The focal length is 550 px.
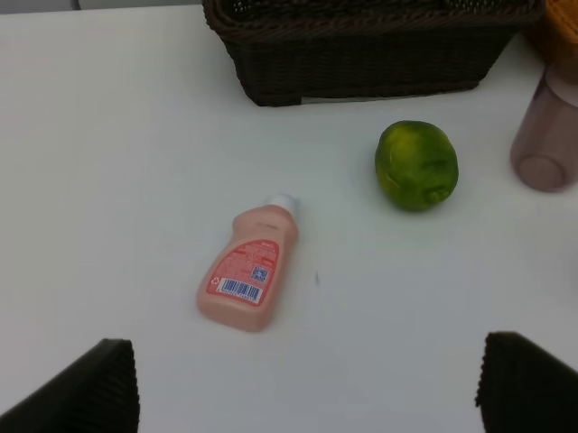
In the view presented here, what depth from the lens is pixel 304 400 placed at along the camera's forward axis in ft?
1.196

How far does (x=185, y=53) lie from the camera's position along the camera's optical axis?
0.583m

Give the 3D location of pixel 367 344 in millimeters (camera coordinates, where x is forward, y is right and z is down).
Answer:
(387, 52, 88)

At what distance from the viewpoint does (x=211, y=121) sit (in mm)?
523

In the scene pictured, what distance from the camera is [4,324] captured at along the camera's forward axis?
1.298ft

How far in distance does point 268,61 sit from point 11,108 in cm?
25.9

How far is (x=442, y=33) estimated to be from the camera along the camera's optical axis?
45.8 centimetres

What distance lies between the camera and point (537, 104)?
1.347ft

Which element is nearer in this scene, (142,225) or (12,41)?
(142,225)

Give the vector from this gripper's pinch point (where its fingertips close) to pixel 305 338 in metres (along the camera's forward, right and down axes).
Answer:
(0.266, 0.005, 0.054)

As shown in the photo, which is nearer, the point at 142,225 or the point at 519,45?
the point at 142,225

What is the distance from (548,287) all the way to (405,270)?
106 millimetres

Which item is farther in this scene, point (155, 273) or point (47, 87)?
point (47, 87)

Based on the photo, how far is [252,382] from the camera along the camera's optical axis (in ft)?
1.218

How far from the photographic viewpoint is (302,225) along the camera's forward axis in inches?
17.68

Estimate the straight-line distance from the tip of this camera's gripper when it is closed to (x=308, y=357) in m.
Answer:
0.266

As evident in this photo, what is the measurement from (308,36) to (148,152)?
17.8 cm

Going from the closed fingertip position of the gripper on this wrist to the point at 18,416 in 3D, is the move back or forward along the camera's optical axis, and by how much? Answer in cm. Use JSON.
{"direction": "back", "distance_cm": 3.6}

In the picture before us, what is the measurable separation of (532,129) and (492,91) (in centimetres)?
13.9

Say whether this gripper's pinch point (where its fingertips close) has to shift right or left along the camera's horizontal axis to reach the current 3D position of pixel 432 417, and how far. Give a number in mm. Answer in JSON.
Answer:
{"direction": "right", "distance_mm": 86}

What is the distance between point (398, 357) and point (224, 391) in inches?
4.78

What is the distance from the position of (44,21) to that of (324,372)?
502mm

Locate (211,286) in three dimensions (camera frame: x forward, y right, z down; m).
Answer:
(0.385, -0.058, 0.047)

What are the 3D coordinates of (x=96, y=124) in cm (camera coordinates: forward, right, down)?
(51.8, -18.6, -9.0)

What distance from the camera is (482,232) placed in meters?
0.447
